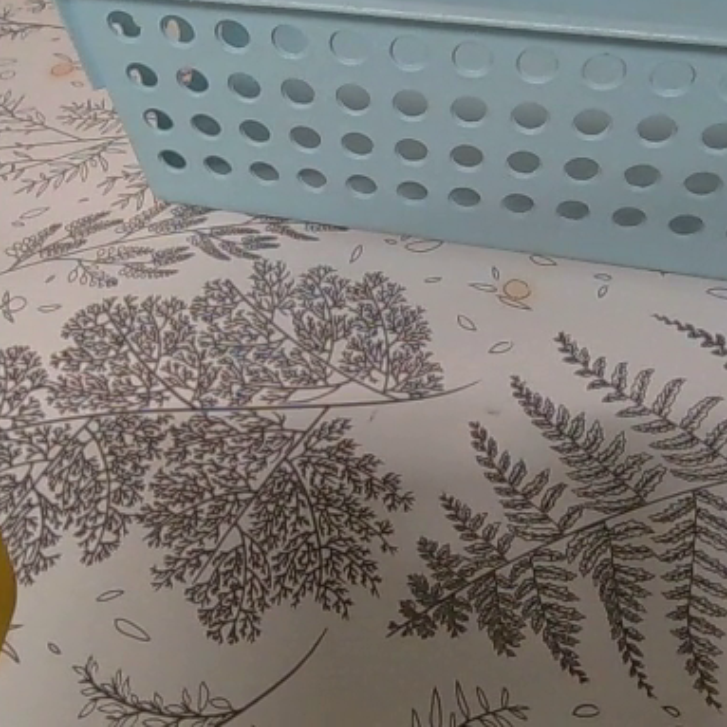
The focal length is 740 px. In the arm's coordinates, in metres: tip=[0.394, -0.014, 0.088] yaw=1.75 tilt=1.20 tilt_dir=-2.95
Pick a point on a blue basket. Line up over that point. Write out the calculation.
Blue basket: pixel (655, 44)
Where the gripper would land: (396, 704)
Error right in the picture ~ 0.062 m
Error up in the picture ~ 0.105 m
Picture right, in the arm's axes = (cos(yaw), sin(yaw)) = (cos(1.75), sin(1.75)) = (-0.178, 0.984)
Picture up, in the arm's axes = (-sin(yaw), cos(yaw)) = (-0.984, -0.178)
Move = error right * picture right + error up * picture up = 0.062 * (-0.178, 0.984) + 0.105 * (-0.984, -0.178) = (-0.114, 0.042) m
New position = tip + move = (0.394, -0.014) + (-0.114, 0.042) = (0.280, 0.028) m
Distance to move = sqrt((-0.114)**2 + 0.042**2) = 0.121 m
Lined up before the move (within 0.02 m)? 0.121 >= 0.02, so no
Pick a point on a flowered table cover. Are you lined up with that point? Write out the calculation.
Flowered table cover: pixel (304, 475)
Where the gripper would land: (396, 704)
Error right in the picture ~ -0.020 m
Error up in the picture ~ 0.050 m
Picture right, in the arm's axes = (cos(yaw), sin(yaw)) = (cos(1.75), sin(1.75)) = (-0.178, 0.984)
Picture up, in the arm's axes = (-sin(yaw), cos(yaw)) = (-0.984, -0.178)
Move = error right * picture right + error up * picture up = -0.020 * (-0.178, 0.984) + 0.050 * (-0.984, -0.178) = (-0.046, -0.029) m
New position = tip + move = (0.394, -0.014) + (-0.046, -0.029) = (0.348, -0.043) m
Distance to move = sqrt((-0.046)**2 + (-0.029)**2) = 0.054 m
Lined up (within 0.02 m)? 0.054 >= 0.02, so no
